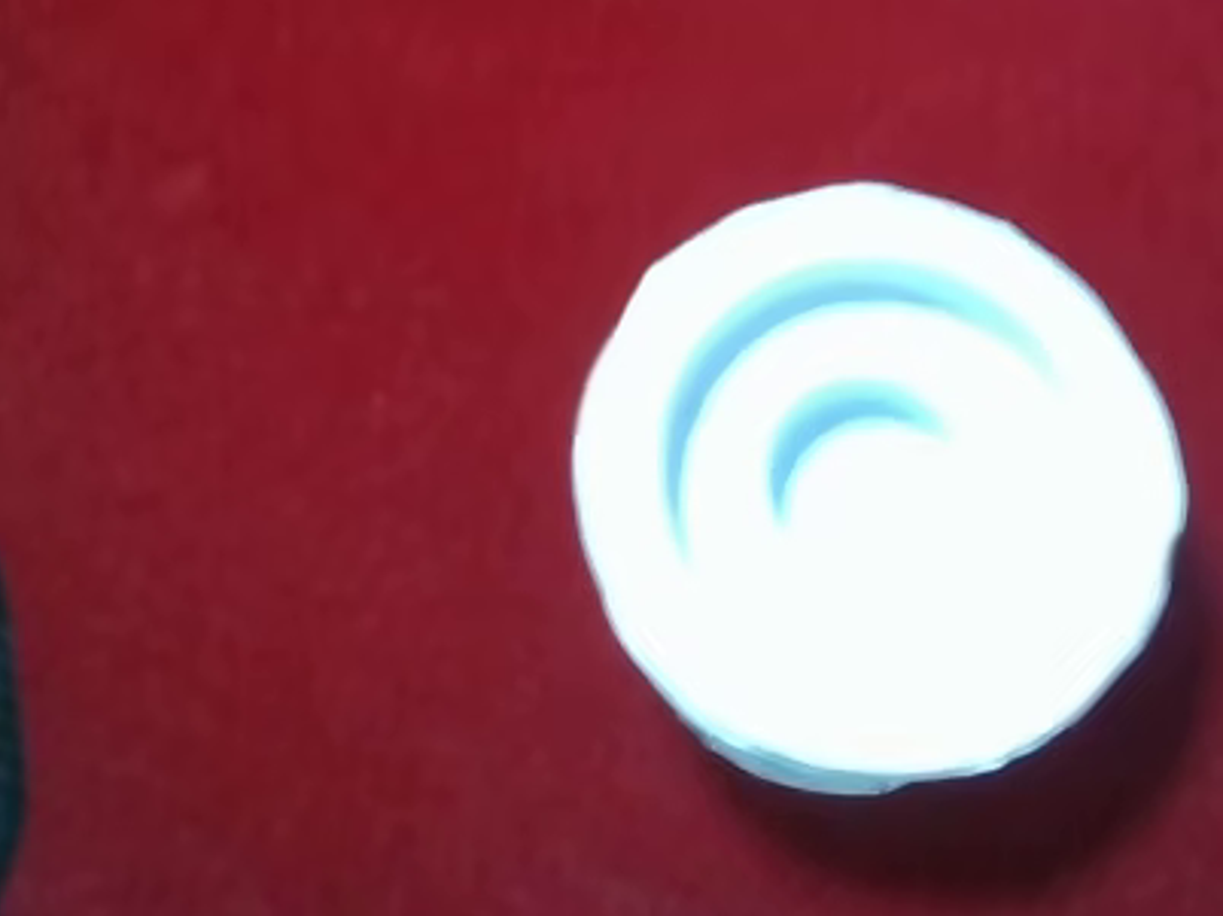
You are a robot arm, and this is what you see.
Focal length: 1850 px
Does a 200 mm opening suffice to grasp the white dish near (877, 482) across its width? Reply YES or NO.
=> YES
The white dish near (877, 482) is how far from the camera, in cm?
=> Depth: 33.7 cm.
